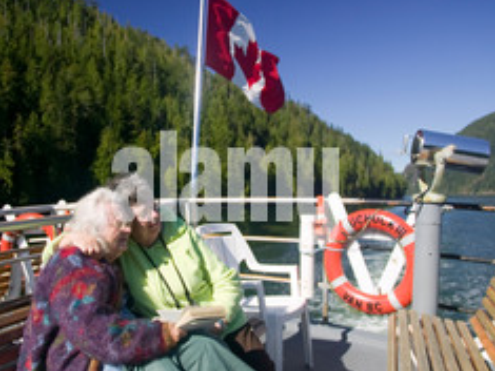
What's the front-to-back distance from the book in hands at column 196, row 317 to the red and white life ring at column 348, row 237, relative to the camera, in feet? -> 8.3
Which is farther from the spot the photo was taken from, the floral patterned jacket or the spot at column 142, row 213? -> spot at column 142, row 213
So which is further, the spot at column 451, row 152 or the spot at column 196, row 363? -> spot at column 451, row 152
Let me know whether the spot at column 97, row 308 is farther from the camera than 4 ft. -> yes
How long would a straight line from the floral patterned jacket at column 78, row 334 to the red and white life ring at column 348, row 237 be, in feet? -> 9.9
